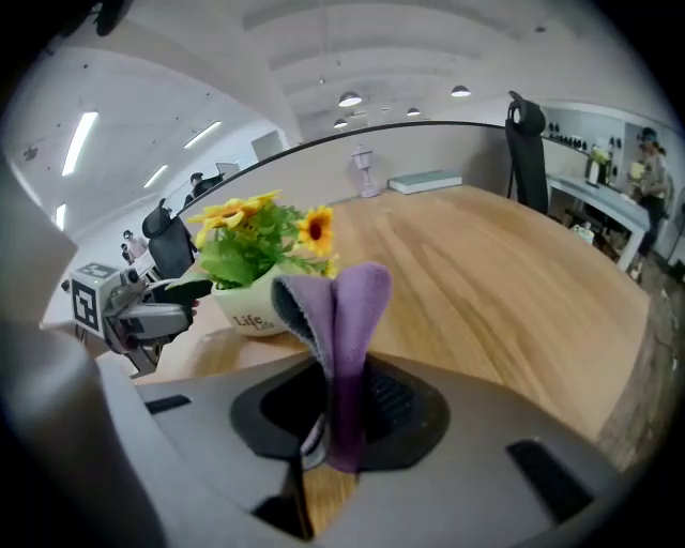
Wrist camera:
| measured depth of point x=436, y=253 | 0.23 meters |
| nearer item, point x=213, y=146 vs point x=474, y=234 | point x=474, y=234 |
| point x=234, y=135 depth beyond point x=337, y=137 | 2.65 meters |
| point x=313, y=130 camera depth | 4.56 meters |
